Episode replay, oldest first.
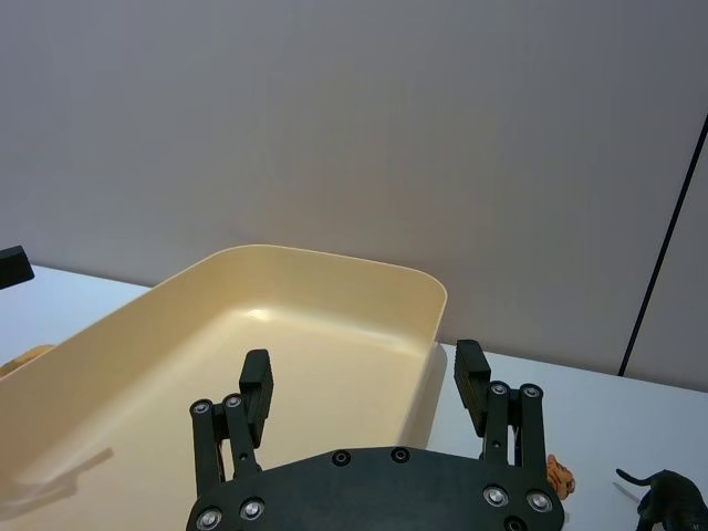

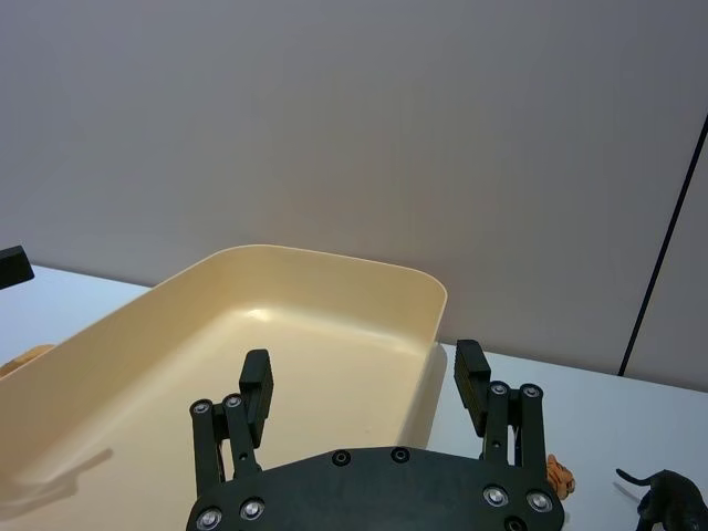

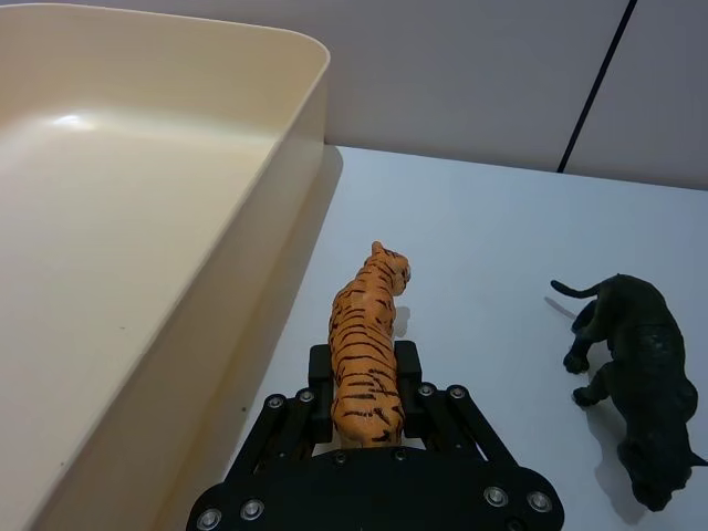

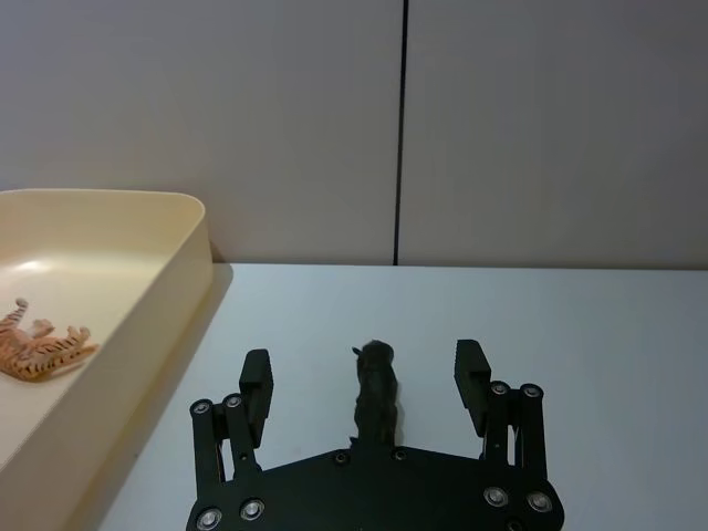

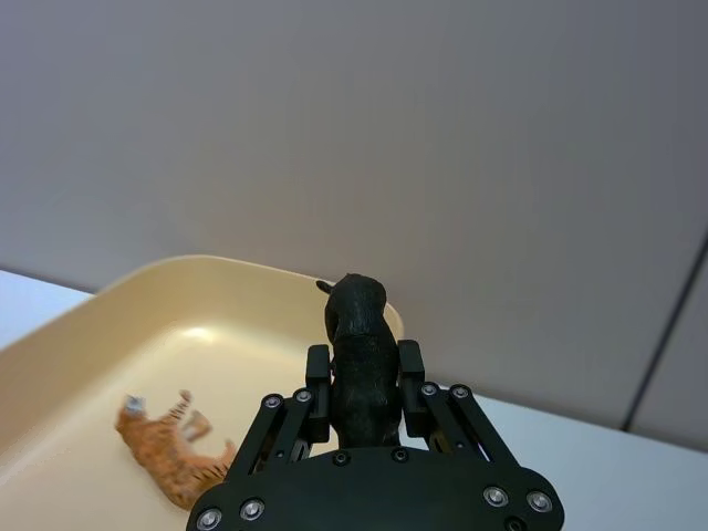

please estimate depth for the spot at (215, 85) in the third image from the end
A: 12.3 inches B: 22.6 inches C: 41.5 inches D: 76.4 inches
A: 12.3 inches
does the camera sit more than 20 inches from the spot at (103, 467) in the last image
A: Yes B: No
B: No
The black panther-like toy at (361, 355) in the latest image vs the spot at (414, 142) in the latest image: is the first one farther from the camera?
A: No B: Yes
A: No
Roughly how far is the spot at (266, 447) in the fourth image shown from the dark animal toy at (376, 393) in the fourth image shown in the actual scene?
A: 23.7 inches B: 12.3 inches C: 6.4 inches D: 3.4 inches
D: 3.4 inches
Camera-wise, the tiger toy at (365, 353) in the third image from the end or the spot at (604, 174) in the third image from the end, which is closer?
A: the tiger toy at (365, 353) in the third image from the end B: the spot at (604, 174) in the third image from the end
A: the tiger toy at (365, 353) in the third image from the end
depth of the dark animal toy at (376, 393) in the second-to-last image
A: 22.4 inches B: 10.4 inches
B: 10.4 inches
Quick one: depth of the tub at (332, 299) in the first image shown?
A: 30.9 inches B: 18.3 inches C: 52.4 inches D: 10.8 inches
B: 18.3 inches
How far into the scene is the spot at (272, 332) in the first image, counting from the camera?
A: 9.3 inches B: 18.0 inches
B: 18.0 inches
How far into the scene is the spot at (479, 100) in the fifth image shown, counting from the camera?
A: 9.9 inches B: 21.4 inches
A: 9.9 inches
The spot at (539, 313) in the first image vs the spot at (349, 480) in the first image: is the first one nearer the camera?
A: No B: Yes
A: No
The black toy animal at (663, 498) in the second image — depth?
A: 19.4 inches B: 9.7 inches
B: 9.7 inches
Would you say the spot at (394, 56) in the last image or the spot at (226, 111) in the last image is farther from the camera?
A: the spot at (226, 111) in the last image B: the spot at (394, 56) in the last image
A: the spot at (226, 111) in the last image
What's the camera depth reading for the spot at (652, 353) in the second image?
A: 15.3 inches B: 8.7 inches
A: 15.3 inches
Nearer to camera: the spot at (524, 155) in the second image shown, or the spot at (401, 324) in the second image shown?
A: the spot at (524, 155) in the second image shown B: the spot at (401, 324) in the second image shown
A: the spot at (524, 155) in the second image shown
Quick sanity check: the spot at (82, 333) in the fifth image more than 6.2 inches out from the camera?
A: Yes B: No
A: Yes
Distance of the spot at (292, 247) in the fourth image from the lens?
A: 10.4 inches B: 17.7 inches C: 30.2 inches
B: 17.7 inches
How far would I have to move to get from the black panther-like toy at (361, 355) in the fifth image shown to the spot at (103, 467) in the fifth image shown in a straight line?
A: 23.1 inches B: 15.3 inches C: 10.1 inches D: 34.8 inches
C: 10.1 inches
